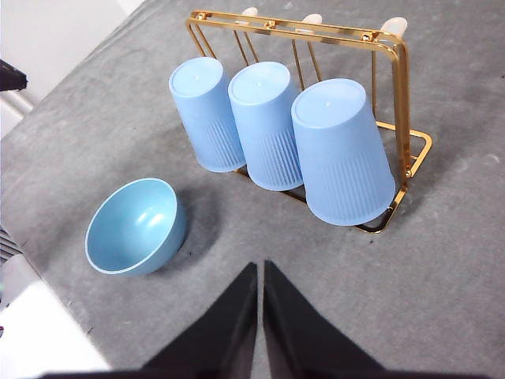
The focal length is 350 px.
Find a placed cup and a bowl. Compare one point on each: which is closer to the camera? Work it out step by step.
Placed cup: pixel (348, 178), depth ≈ 27.4 cm
Bowl: pixel (136, 232), depth ≈ 45.3 cm
Depths: 27.4 < 45.3
Answer: placed cup
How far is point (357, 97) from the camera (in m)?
0.258
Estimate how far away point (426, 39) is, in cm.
46.1
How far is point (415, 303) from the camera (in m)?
0.305
